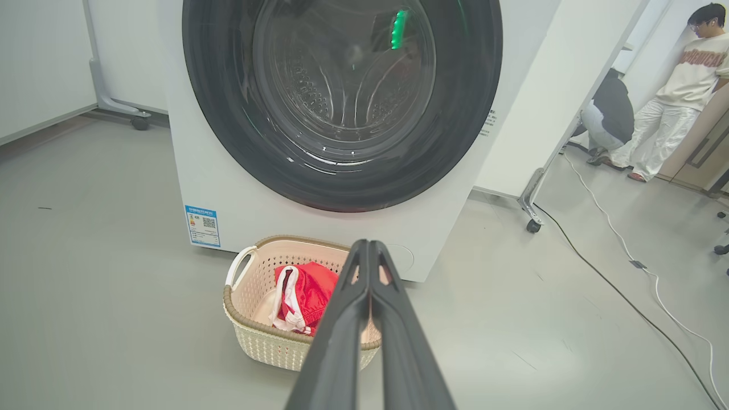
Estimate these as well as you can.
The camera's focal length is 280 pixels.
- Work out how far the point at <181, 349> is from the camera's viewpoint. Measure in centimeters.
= 44.4
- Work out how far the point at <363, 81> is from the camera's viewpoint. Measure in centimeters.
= 48.0
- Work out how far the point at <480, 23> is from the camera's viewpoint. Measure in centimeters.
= 37.5
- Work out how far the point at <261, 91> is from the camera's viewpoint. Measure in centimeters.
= 46.2
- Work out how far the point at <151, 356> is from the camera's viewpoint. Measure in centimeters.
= 42.4
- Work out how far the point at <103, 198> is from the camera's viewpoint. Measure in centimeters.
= 67.2
